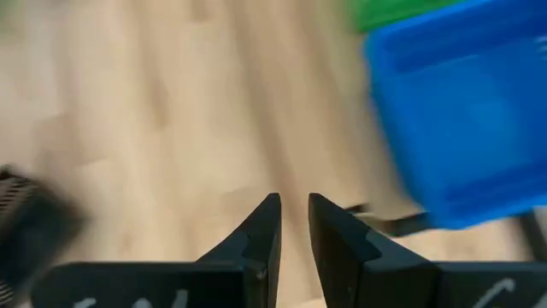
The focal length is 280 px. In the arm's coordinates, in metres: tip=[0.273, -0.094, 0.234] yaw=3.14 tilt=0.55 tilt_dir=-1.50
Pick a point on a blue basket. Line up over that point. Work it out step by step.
Blue basket: at (458, 58)
Where the gripper would land: (288, 208)
Error right in the picture ~ 0.127 m
Error up in the picture ~ 0.110 m
Picture right, in the arm's axes = (cos(yaw), sin(yaw)) = (cos(3.14), sin(3.14)) = (-1.000, 0.002)
Picture up, in the arm's axes = (-sin(yaw), cos(yaw)) = (-0.002, -1.000)
Move = error right * picture right + error up * picture up = 0.127 * (-1.000, 0.002) + 0.110 * (-0.002, -1.000) = (-0.127, -0.110) m
Goal = tip + move = (0.273, -0.094) + (-0.127, -0.110) = (0.146, -0.204) m
Length of the move = sqrt((-0.127)**2 + (-0.110)**2) = 0.168 m
Lined up to begin with (within 0.02 m)? 0.168 >= 0.02, so no
